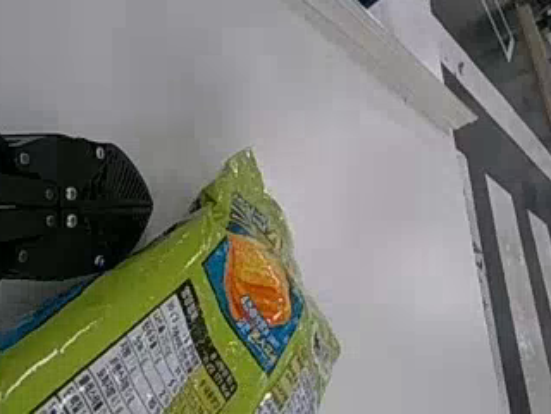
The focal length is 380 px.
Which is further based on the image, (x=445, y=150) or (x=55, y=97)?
(x=445, y=150)

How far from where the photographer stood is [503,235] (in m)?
2.953

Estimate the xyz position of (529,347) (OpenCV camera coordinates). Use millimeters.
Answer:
(1774, 985, 2668)

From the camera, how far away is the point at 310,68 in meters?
0.378

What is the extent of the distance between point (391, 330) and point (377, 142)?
20.3 cm

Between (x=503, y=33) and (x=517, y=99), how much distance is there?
1.323 meters

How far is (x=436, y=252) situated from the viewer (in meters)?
0.444

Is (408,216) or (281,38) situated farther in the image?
(408,216)

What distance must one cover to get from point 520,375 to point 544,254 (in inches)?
64.02

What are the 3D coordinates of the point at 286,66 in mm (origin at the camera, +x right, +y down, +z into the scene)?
(10, -132, 352)

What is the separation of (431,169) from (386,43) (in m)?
0.172

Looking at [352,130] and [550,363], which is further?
[550,363]

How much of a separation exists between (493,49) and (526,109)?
0.906 meters

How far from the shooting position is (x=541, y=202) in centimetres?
406.4

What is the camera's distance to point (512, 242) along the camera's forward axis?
3.047 metres

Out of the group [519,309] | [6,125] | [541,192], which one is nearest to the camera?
[6,125]

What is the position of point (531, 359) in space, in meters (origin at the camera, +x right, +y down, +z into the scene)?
(1.751, 1.048, 2.617)

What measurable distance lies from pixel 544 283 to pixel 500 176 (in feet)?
3.337

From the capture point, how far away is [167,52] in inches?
10.28

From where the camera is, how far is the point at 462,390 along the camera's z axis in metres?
0.396

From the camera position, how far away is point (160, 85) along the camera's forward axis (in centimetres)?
25.0

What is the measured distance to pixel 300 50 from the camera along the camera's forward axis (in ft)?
1.227

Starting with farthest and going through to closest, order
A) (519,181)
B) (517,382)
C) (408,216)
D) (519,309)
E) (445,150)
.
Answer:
(519,181) → (519,309) → (517,382) → (445,150) → (408,216)
